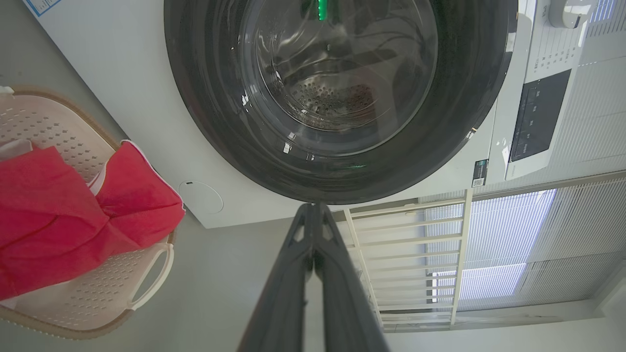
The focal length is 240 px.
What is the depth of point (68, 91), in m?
0.38
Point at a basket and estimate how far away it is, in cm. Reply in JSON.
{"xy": [98, 278], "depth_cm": 32.3}
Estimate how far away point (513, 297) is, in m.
1.76
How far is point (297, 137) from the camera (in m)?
0.43
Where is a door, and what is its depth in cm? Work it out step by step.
Location: (220, 127)
Edge pixels: (184, 102), (493, 102)
Size in the image = 493 - 184 = 309 px
True size ≈ 45.3 cm
Distance from the camera = focal length * true size / size in the image = 240 * 45.3 / 309 = 35.2 cm
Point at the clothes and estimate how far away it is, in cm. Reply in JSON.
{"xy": [59, 205], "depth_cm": 24.2}
